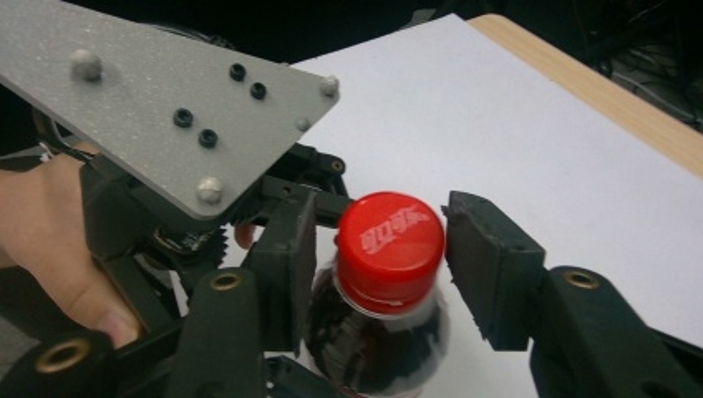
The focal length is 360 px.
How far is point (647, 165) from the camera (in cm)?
37.5
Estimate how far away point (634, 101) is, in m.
0.465
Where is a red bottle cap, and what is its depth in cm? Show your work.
Position in the image: (392, 231)
Opposite edges: (339, 251), (440, 256)
Apparent size = √((440 − 339)² + (256 − 251)²) = 101 px
True size ≈ 2.4 cm
Distance = focal length × true size ÷ apparent size = 360 × 2.4 ÷ 101 = 8.6 cm
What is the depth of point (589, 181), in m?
0.363
